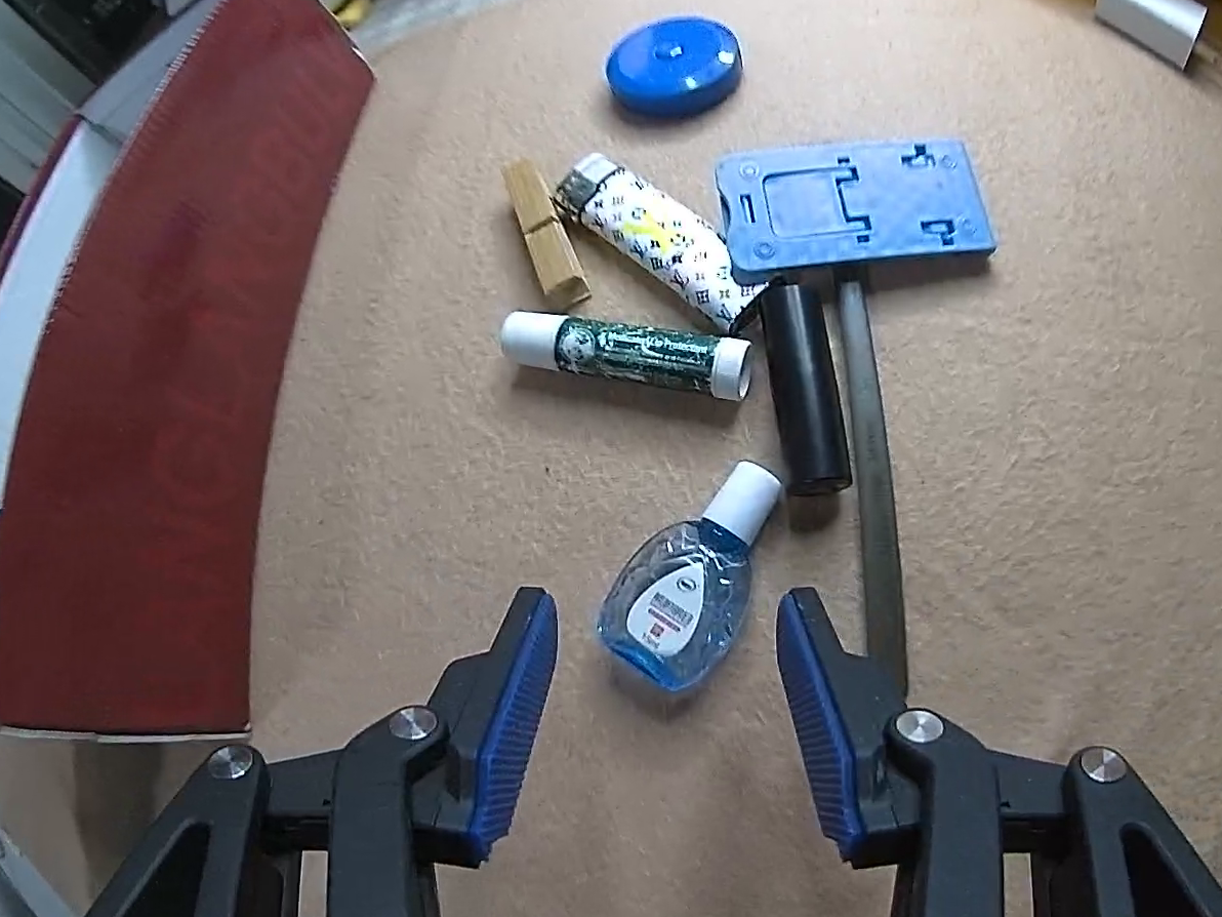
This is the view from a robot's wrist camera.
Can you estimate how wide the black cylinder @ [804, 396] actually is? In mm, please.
Approximately 16mm.

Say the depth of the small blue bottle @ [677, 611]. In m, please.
Approximately 0.137m.

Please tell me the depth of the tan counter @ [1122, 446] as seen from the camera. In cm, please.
Approximately 13.7cm.

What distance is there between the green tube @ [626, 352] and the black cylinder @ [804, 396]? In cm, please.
Approximately 4.7cm.

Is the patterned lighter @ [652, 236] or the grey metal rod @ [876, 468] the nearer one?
The grey metal rod.

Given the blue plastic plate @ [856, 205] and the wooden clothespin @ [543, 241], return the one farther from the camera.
The wooden clothespin.

